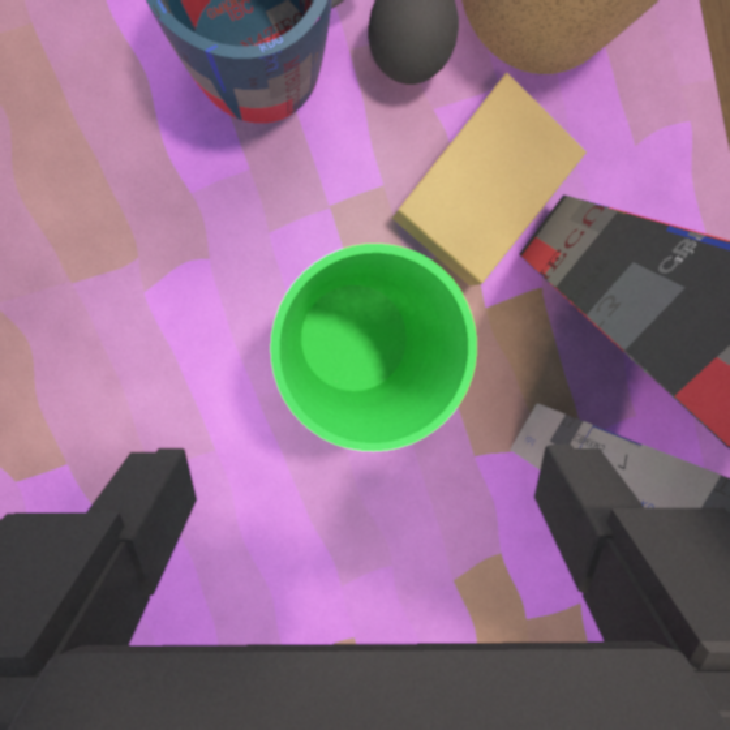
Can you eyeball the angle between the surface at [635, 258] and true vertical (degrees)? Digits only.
0

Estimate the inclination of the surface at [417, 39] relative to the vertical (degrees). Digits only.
51

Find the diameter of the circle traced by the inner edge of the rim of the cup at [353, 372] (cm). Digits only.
6.8

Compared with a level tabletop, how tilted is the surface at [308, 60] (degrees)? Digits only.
88

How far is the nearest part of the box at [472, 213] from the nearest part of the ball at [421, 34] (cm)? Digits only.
2.5

